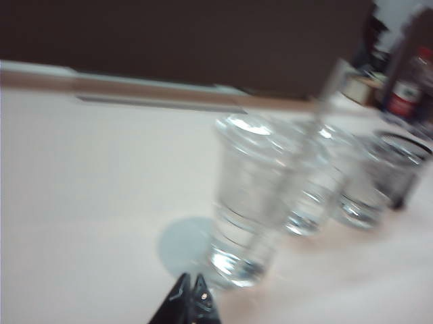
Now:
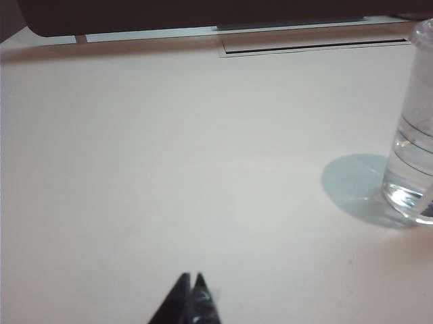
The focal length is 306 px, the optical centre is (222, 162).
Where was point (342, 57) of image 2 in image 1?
[193, 120]
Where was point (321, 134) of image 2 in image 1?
[163, 196]
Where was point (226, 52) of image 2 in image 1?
[82, 98]
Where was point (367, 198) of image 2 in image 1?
[195, 262]
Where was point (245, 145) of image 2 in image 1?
[81, 206]
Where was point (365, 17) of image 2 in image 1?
[215, 86]
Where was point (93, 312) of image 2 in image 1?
out of view
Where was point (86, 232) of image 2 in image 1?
out of view
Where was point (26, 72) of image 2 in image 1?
out of view
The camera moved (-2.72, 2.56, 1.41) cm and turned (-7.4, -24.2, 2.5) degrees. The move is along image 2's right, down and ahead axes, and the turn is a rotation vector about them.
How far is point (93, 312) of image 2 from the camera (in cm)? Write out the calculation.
In image 1: out of view, so can't triangulate
Depth by eye ≈ 21.3 cm
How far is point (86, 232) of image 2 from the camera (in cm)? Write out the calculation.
In image 1: out of view, so can't triangulate
Depth by eye ≈ 26.9 cm
